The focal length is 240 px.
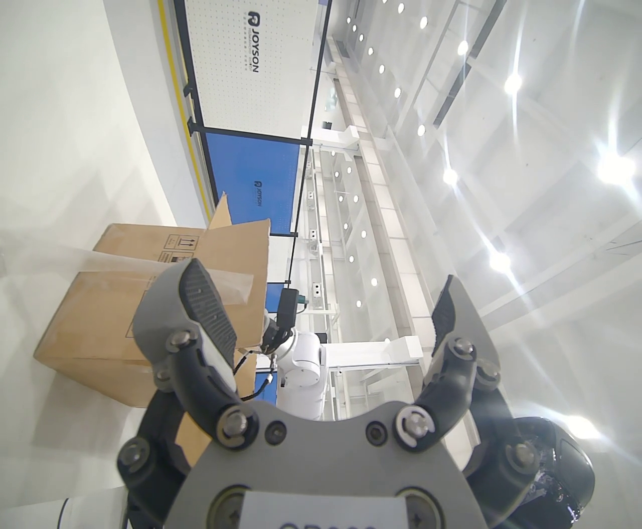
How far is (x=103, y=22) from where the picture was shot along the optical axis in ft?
1.042

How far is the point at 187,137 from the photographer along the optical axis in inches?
87.59

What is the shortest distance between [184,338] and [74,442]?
0.464 metres

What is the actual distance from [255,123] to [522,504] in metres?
2.862

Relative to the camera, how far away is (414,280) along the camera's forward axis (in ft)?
16.044

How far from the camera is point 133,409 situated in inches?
18.57

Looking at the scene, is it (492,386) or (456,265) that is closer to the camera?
(492,386)

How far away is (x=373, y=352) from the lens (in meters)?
4.450

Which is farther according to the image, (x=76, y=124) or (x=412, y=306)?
(x=412, y=306)

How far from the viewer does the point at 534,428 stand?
460 mm

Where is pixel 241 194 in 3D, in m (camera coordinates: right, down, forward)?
(-1.079, -0.903, 3.001)

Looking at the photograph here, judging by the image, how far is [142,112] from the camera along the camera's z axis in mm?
1474

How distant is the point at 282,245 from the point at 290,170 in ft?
4.521

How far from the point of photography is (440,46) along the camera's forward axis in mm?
4346

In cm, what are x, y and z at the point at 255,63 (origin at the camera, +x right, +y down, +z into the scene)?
(-59.7, -166.3, 189.3)

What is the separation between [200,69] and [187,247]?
2.356 m

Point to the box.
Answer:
(100, 321)

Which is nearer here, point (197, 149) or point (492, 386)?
point (492, 386)
